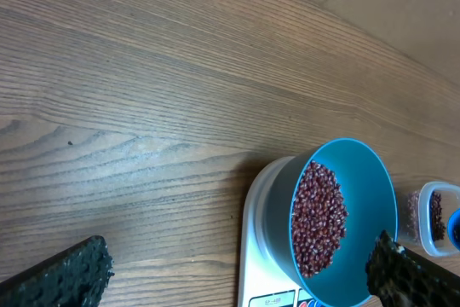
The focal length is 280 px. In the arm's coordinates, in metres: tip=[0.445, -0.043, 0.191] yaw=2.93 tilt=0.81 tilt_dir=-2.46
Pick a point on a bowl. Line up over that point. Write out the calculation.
Bowl: at (372, 196)
Where the gripper would land: (127, 214)
Error right in the picture ≈ 0.263 m
Error up in the picture ≈ 0.020 m
Picture right, in the arm's axes = (cos(yaw), sin(yaw)) = (cos(2.93), sin(2.93)) = (-0.978, 0.210)
Picture up, in the arm's axes = (-sin(yaw), cos(yaw)) = (-0.210, -0.978)
Move = error right * picture right + error up * picture up = 0.263 * (-0.978, 0.210) + 0.020 * (-0.210, -0.978) = (-0.261, 0.036) m
Goal = tip + move = (0.445, -0.043) + (-0.261, 0.036) = (0.184, -0.007) m
Distance to move = sqrt((-0.261)^2 + 0.036^2) = 0.263 m
Already lined up (within 0.02 m)? 0.263 >= 0.02, so no
